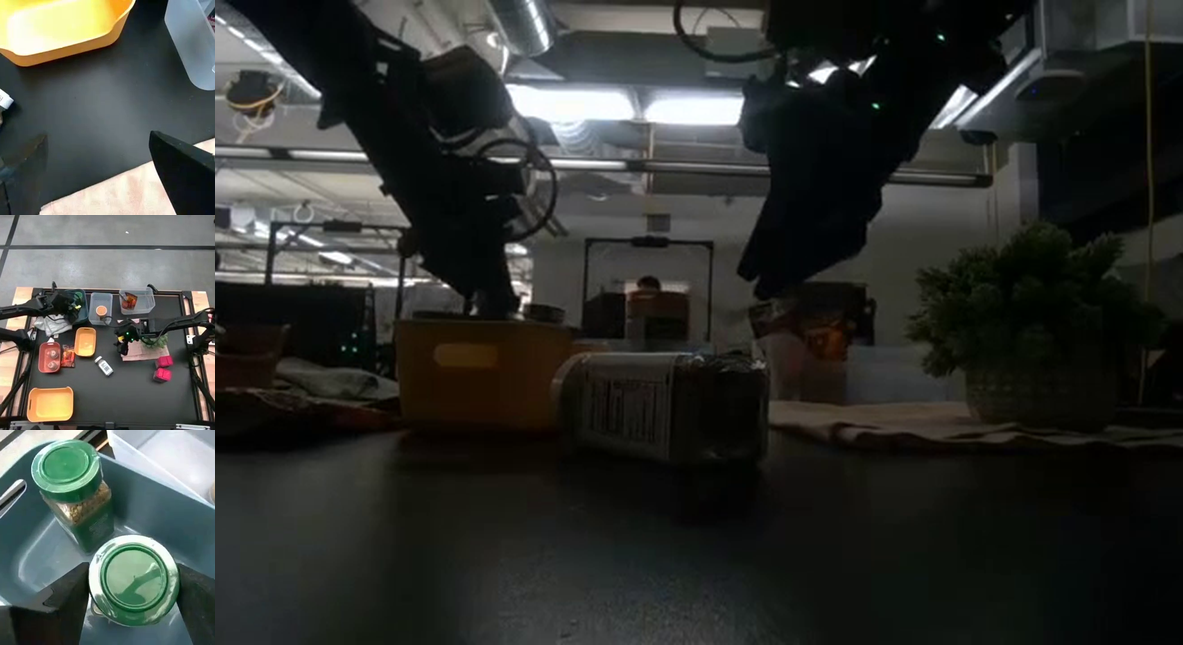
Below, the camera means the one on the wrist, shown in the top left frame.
| forward TCP travel left to the orange bin @ (51, 30) | 16.7 cm |
| the orange bin @ (51, 30) in-plane end effector correction | 4.9 cm to the left, then 6.1 cm up |
